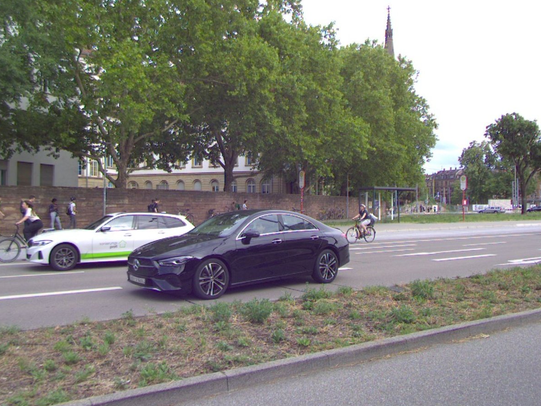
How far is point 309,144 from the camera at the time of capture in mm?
30360

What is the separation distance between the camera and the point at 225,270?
24.1 feet

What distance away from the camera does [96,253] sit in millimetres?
11532

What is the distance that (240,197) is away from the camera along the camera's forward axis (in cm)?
3299

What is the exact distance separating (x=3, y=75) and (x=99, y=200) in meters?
9.14

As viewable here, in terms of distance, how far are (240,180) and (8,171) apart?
125 ft

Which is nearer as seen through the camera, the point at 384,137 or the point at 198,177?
the point at 384,137

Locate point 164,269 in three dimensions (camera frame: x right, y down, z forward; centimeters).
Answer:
(-173, 104, 729)

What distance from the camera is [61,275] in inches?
371

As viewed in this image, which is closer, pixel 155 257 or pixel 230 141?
pixel 155 257

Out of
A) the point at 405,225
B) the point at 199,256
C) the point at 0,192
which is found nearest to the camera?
the point at 199,256

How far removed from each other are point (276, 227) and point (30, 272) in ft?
18.8

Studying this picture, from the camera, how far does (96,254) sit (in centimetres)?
1151

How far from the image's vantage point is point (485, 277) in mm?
8233

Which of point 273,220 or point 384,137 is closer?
point 273,220

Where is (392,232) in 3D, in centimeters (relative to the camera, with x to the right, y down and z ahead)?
(661, 152, 2513)

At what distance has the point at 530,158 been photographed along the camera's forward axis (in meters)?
50.5

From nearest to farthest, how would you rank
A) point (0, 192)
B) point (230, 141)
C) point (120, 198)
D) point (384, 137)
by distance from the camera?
point (0, 192)
point (120, 198)
point (230, 141)
point (384, 137)

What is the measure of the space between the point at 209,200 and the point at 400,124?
2314 cm

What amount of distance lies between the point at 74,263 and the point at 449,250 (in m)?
11.4

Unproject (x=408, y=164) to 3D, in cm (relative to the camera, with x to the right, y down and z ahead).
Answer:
(1723, -473, 5798)

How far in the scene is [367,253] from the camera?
45.9ft

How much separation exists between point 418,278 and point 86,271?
23.2 ft
